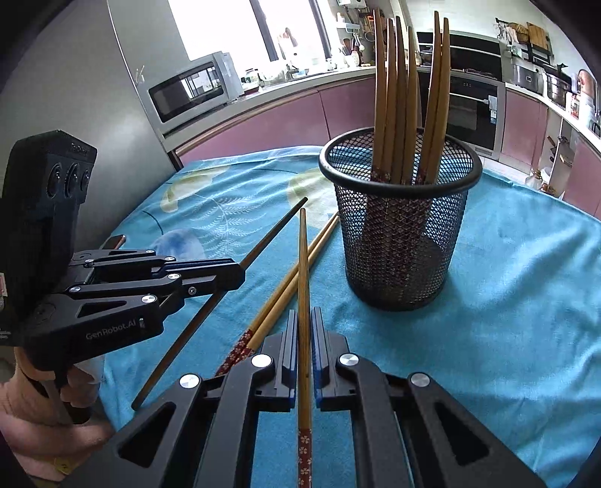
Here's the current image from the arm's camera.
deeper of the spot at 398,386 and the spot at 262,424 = spot at 262,424
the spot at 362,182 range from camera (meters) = 0.09
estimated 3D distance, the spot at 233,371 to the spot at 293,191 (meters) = 0.24
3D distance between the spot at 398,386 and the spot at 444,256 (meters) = 0.08
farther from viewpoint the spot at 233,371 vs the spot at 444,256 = spot at 444,256
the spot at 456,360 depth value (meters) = 0.11
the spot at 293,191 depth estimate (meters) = 0.28
